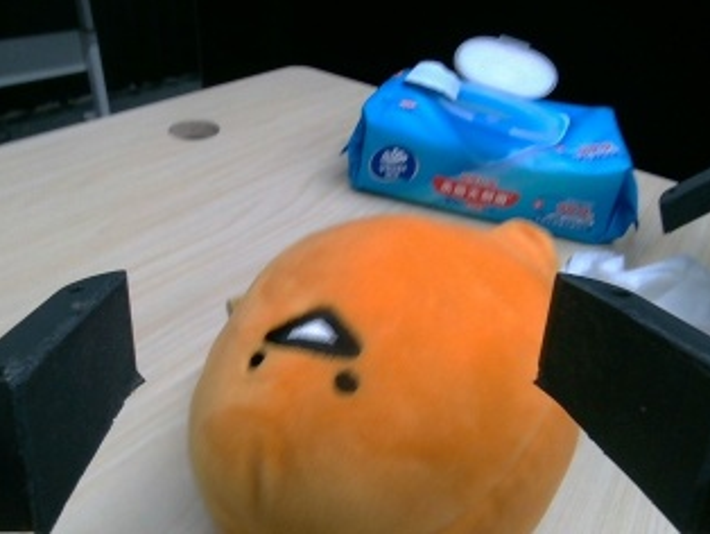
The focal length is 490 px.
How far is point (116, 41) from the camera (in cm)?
199.8
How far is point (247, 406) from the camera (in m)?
0.125
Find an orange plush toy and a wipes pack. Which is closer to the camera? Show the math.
Orange plush toy: pixel (378, 426), depth ~ 11.5 cm
Wipes pack: pixel (482, 152), depth ~ 34.3 cm
Depths: 11.5 < 34.3
Answer: orange plush toy
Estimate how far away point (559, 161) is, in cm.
33.4
